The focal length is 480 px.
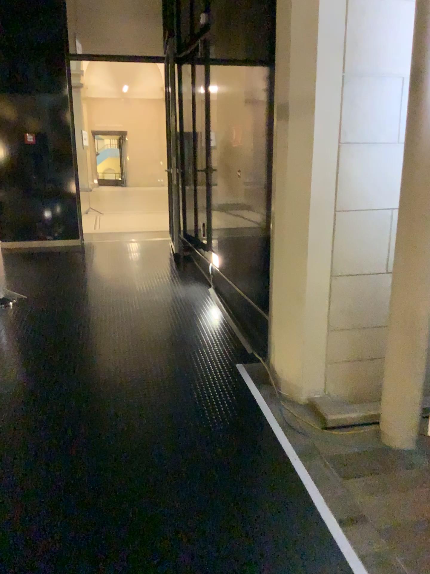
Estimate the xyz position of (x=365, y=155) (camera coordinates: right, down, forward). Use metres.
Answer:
(0.90, -0.75, 2.83)

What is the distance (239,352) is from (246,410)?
85 cm

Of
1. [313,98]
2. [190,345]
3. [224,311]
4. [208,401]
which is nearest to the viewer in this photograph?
[313,98]

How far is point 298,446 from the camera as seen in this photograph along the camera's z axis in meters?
2.64

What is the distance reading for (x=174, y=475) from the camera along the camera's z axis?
228cm

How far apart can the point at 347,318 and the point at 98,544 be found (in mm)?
1941

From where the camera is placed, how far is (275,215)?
299 cm

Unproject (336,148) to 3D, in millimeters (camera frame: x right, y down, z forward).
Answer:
(713, -775, 2783)

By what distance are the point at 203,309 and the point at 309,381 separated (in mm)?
1582

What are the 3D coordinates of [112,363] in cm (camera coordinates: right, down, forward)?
(-73, 59, 338)

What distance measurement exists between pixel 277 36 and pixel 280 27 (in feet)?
0.17

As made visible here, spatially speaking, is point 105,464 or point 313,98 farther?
point 313,98

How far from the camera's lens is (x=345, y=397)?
3.17 metres

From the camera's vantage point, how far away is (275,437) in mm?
2525

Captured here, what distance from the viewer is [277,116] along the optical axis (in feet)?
9.30

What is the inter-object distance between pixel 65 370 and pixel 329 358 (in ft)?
5.78

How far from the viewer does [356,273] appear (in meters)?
3.00

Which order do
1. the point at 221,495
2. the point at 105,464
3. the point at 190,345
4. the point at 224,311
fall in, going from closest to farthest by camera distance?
1. the point at 221,495
2. the point at 105,464
3. the point at 190,345
4. the point at 224,311

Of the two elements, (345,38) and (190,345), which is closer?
(345,38)

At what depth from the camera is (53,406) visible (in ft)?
9.34

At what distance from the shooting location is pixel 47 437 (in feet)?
8.43

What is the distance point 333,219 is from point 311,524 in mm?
1695

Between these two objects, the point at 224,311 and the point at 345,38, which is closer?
the point at 345,38
